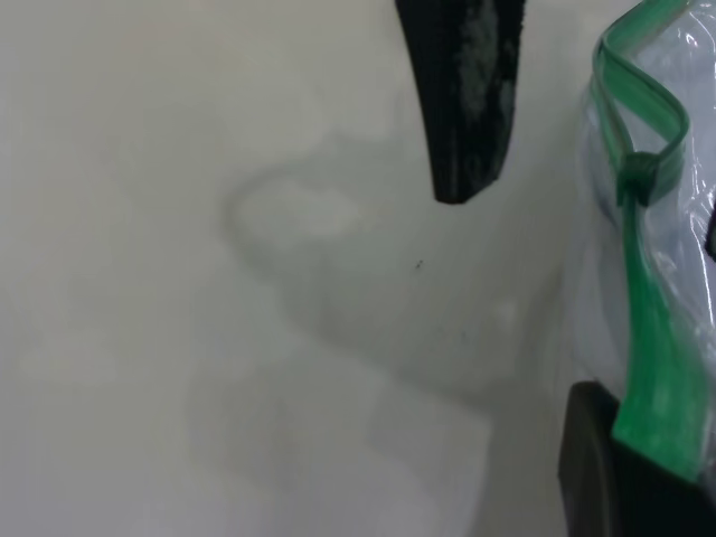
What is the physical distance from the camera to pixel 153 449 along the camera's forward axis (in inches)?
8.92

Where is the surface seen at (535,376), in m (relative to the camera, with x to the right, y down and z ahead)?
(0.056, 0.033, 0.227)

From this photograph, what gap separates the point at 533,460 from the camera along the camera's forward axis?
0.699 feet

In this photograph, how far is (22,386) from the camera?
9.45 inches

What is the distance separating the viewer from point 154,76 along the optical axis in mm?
296

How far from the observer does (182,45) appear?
0.992ft

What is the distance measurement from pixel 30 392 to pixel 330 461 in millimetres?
108

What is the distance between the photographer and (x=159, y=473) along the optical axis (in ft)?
0.731

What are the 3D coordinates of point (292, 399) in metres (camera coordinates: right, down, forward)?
(-0.024, 0.041, 0.230)

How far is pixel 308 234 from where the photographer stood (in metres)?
0.258

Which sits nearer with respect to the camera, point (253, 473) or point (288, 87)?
point (253, 473)

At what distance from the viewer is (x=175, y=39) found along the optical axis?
0.997 ft

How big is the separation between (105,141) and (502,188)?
0.532 ft

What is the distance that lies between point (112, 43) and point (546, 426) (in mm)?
243

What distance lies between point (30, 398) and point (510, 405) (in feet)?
0.534

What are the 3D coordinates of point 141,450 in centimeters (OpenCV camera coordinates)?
(-7.4, 5.7, 22.7)

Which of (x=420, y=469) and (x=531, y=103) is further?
(x=531, y=103)

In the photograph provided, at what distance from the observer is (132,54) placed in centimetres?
30.3

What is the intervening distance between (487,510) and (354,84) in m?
0.175

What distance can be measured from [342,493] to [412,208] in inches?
4.20

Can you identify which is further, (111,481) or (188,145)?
(188,145)
